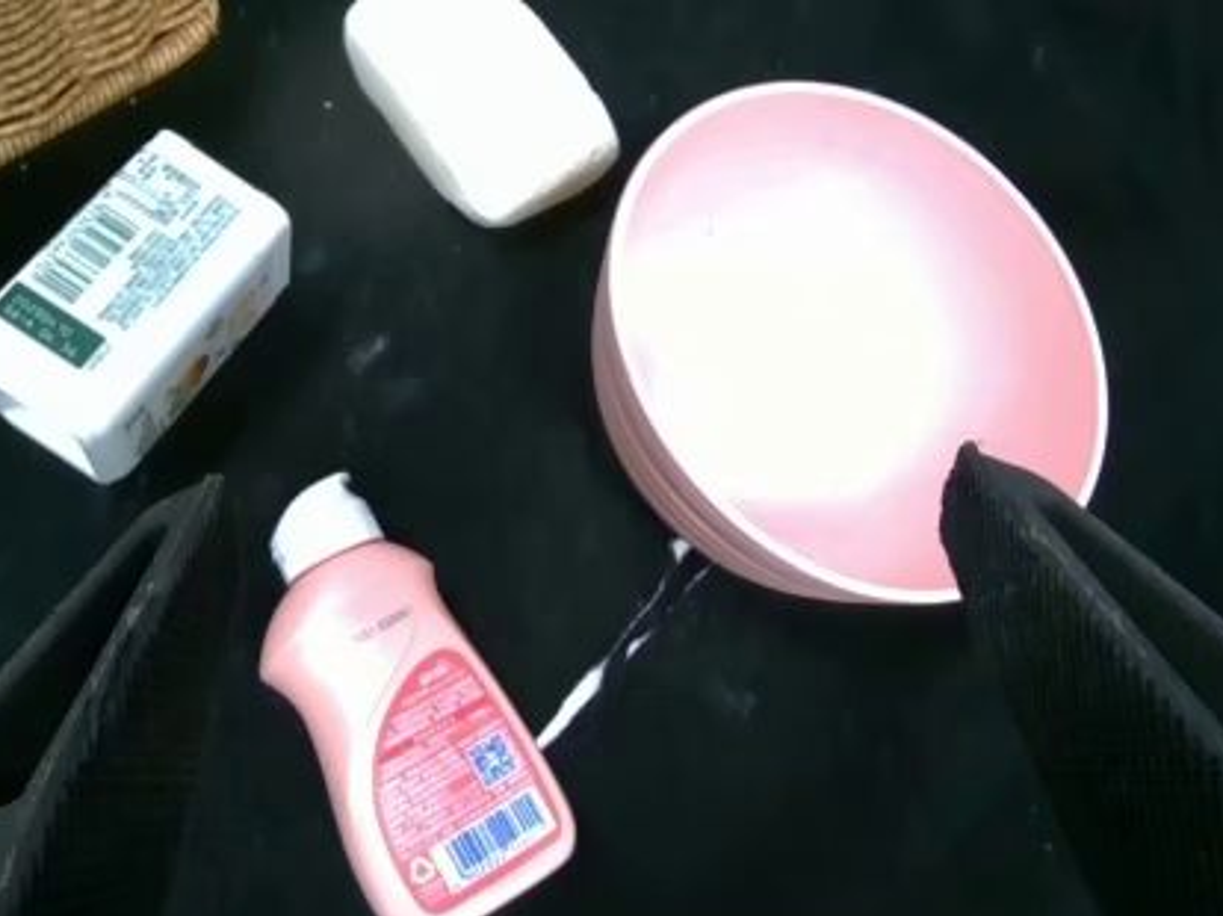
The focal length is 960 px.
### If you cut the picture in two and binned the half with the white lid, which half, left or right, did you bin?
left

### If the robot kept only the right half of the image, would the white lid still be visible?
no

